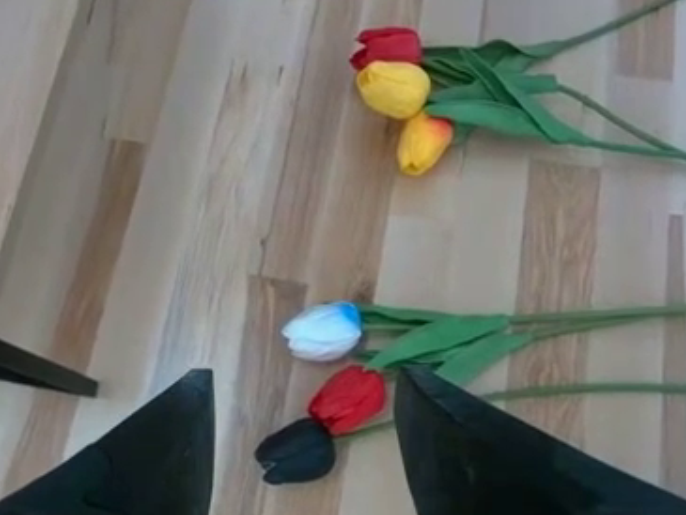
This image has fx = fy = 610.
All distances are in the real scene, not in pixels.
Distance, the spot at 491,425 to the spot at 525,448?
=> 0.7 cm.
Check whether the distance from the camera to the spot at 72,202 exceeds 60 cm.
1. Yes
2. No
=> 2.
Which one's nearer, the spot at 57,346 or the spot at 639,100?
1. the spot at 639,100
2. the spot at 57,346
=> 2.
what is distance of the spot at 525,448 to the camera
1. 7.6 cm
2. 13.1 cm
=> 1.
